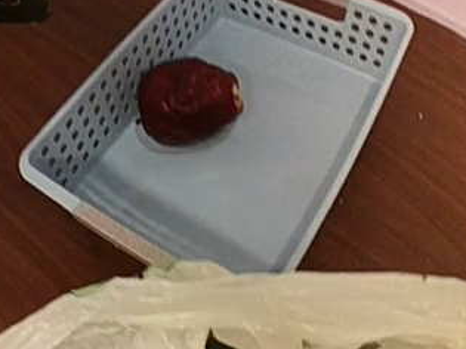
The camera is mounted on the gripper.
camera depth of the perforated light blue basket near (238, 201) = 41.2 cm.
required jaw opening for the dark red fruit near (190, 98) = 8.2 cm.
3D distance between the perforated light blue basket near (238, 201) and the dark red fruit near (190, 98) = 9.5 cm.
